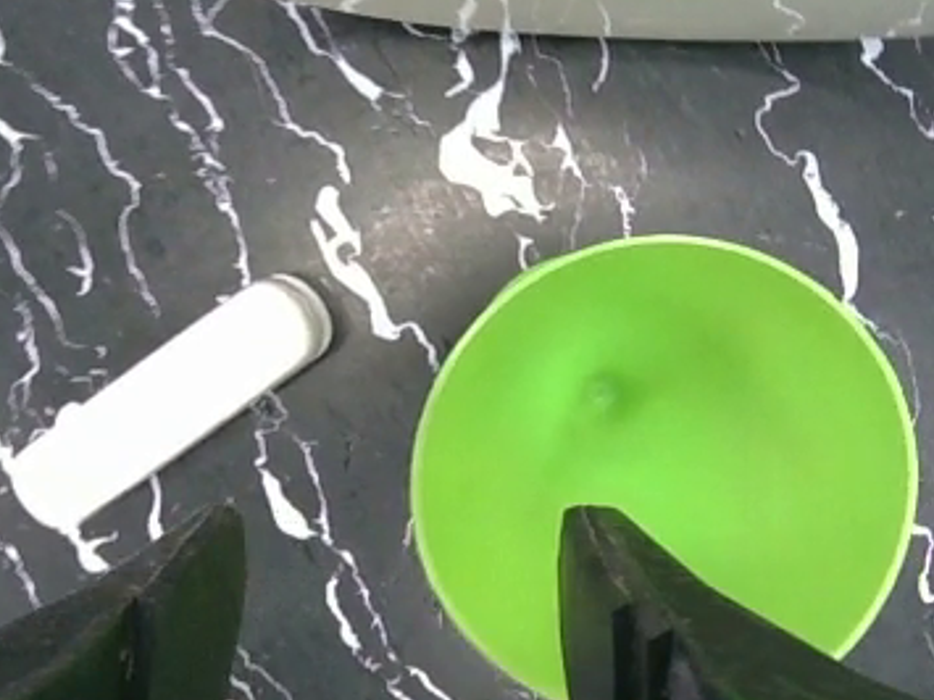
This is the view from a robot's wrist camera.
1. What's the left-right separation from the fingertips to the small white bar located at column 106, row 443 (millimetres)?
Left by 93 mm.
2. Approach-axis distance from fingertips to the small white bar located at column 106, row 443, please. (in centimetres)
~10.4 cm.
